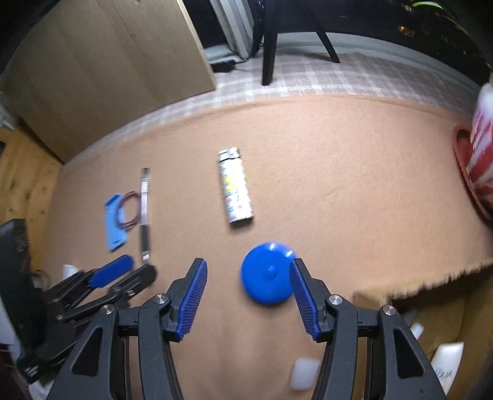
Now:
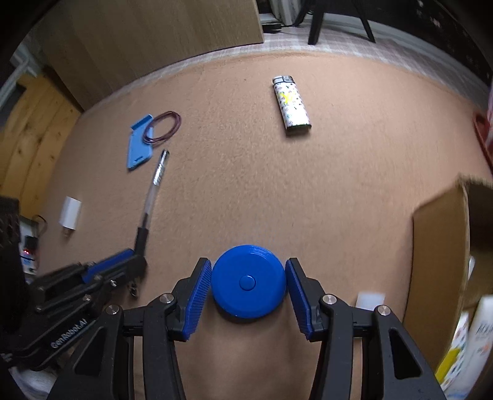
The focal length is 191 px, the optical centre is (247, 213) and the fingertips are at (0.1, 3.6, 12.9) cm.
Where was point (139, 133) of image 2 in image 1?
[112, 212]
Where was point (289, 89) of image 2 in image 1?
[232, 170]
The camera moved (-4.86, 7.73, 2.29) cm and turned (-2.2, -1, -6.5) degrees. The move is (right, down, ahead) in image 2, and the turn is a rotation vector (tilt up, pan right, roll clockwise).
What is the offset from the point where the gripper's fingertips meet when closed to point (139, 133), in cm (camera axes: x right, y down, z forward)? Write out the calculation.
Same point in image 1: (112, 212)
Lens distortion: too large to triangulate
Depth by eye ≈ 21.4 cm
Right of the camera ≈ -14.9 cm
Down from the camera ≈ -11.0 cm
Offset = (right, down, depth) − fingertips = (-14.9, -11.0, 21.4) − (0.1, 3.6, 12.9) = (-15.0, -14.6, 8.5) cm
Would closing now pinch that exact spot? no
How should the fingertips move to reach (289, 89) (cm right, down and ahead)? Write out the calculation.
Same point in image 1: (232, 170)
Lens distortion: too large to triangulate
Depth by eye ≈ 16.6 cm
Right of the camera ≈ 4.4 cm
Down from the camera ≈ -13.0 cm
Offset = (right, down, depth) − fingertips = (4.4, -13.0, 16.6) − (0.1, 3.6, 12.9) = (4.3, -16.6, 3.7) cm
Would closing now pinch that exact spot? no
